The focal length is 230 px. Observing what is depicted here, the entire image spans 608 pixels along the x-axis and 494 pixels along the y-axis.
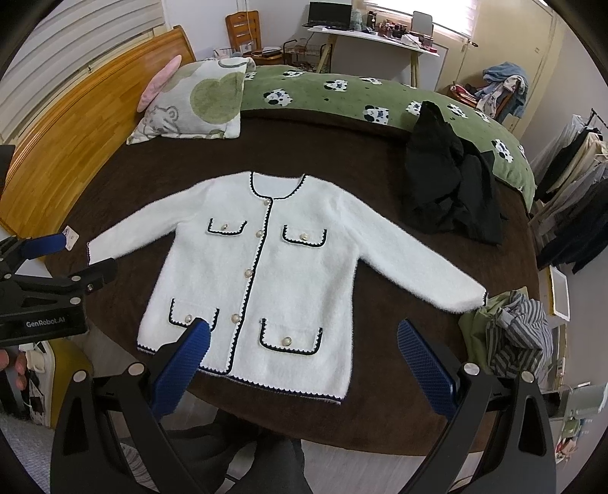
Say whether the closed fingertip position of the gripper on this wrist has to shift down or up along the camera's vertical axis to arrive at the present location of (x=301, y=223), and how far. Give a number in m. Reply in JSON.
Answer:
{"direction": "up", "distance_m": 0.111}

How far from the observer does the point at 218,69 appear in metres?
0.692

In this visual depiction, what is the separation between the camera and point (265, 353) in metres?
0.438

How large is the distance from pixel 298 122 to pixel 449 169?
60.5 cm

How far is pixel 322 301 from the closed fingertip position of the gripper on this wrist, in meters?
0.374

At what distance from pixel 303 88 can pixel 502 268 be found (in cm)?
97.9

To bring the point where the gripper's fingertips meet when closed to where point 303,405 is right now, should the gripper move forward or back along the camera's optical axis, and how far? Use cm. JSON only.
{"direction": "forward", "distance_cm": 26.3}

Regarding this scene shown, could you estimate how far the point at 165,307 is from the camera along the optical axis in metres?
0.480

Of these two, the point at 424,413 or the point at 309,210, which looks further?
the point at 309,210

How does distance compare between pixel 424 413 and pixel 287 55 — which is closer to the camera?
pixel 424 413

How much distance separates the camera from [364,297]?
508 millimetres

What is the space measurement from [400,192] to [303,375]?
1.916 feet

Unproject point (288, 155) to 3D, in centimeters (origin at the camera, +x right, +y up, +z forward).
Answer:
(-4.8, 32.9, 74.7)

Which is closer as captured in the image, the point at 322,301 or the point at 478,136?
the point at 322,301

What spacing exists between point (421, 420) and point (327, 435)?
0.685 ft

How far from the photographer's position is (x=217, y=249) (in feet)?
1.842

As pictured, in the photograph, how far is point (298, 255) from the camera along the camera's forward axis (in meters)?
0.553

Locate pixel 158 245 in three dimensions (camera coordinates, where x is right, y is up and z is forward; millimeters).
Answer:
(-412, 18, 572)

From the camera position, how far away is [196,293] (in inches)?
19.80

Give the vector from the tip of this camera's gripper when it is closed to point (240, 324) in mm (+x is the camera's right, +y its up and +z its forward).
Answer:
(-134, -118, 339)

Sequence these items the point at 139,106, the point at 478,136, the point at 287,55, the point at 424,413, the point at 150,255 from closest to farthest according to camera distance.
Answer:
1. the point at 424,413
2. the point at 150,255
3. the point at 478,136
4. the point at 139,106
5. the point at 287,55

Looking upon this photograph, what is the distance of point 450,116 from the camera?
693mm

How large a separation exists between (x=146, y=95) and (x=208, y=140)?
0.460 meters

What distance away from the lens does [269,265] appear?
0.541m

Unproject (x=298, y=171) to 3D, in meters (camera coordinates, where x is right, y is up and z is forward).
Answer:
(-0.015, 0.255, 0.708)

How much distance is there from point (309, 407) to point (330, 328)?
0.174m

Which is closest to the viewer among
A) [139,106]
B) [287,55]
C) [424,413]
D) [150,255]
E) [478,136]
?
[424,413]
